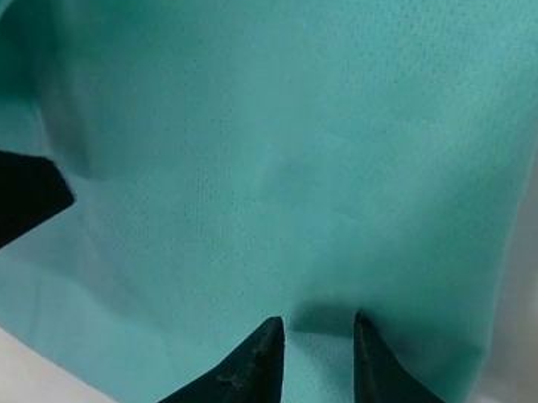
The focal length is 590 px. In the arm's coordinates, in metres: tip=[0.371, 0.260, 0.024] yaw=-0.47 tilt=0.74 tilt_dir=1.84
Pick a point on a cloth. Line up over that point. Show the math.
Cloth: pixel (286, 101)
Where the gripper would land: (326, 326)
Offset right in the image ≈ -0.008 m
Offset up in the image ≈ 0.056 m
Image right, in the arm's axes = (cos(yaw), sin(yaw)) = (cos(-0.47), sin(-0.47)) = (0.892, -0.453)
Image up, in the arm's axes = (-sin(yaw), cos(yaw)) = (0.453, 0.892)
Move = offset right × image right + offset up × image up = -0.008 × (0.892, -0.453) + 0.056 × (0.453, 0.892) = (0.018, 0.054) m
Goal = tip + move = (0.371, 0.260) + (0.018, 0.054) = (0.389, 0.314) m
Distance to move = √(0.018² + 0.054²) = 0.057 m
Lined up before the move (within 0.02 m)? 0.057 ≥ 0.02, so no
